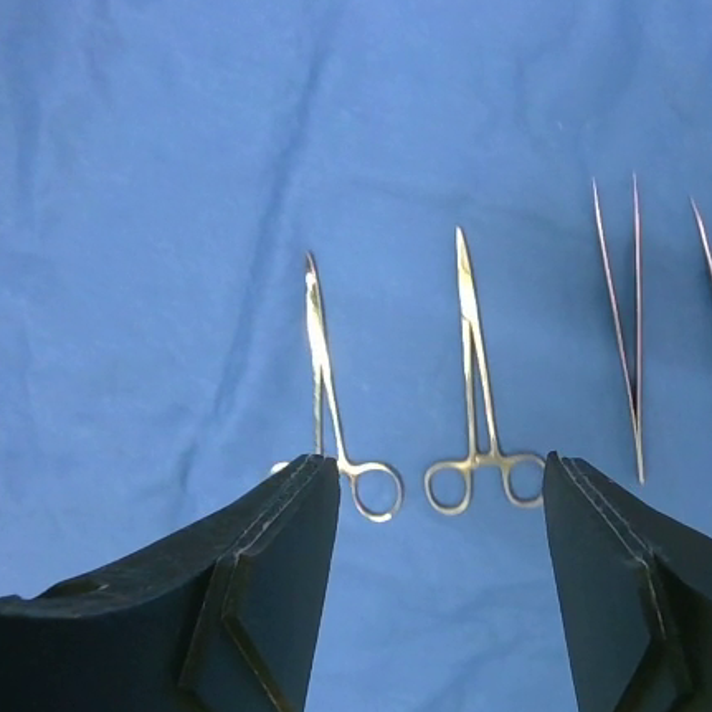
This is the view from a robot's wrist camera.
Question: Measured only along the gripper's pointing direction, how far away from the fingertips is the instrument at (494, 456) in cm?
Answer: 8.0 centimeters

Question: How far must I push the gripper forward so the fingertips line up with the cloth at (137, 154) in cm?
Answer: 16.1 centimeters

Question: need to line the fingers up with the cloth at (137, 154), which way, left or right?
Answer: Left

